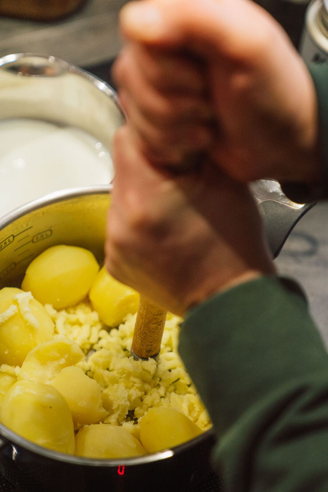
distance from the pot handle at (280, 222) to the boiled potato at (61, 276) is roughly 20.1 centimetres
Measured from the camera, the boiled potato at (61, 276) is 62.8 centimetres away.
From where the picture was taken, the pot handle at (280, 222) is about 58.7 centimetres away.
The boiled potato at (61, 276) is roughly 5.7 centimetres across.
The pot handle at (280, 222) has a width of 3.8 centimetres.
